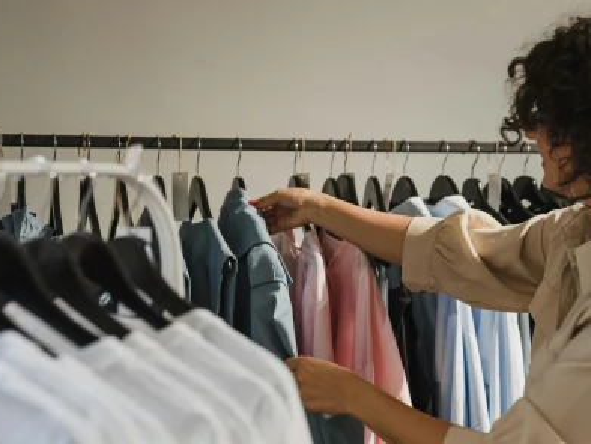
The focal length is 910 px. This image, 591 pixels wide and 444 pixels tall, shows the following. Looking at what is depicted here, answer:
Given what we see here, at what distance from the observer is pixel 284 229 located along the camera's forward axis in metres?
1.66

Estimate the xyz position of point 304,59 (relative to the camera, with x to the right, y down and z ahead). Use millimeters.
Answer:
(24, -464, 2613)

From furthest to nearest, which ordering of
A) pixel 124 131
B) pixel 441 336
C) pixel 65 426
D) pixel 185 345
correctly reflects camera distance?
1. pixel 124 131
2. pixel 441 336
3. pixel 185 345
4. pixel 65 426

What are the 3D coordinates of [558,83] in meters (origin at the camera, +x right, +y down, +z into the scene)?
(0.38, -0.20, 1.33)

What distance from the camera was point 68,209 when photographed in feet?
7.98

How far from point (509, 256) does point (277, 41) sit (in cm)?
120

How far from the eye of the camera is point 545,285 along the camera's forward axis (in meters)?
1.47

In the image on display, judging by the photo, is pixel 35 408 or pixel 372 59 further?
pixel 372 59

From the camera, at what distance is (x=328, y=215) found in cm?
161

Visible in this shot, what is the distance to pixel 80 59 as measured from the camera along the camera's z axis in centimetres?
241

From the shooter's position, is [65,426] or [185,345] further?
[185,345]

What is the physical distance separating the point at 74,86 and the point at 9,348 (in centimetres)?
185

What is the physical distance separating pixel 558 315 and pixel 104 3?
1.55 m

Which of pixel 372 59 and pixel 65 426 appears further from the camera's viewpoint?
pixel 372 59

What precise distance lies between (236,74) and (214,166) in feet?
0.88

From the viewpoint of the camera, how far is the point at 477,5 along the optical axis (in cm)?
275

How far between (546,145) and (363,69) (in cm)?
133

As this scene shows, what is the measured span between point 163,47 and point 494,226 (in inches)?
46.4

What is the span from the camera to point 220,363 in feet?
2.59

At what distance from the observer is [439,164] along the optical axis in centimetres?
276

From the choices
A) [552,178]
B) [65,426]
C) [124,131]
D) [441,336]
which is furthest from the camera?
[124,131]

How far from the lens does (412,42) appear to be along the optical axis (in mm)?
2708

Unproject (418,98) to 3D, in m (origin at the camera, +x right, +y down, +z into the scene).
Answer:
(0.36, -0.37, 2.73)
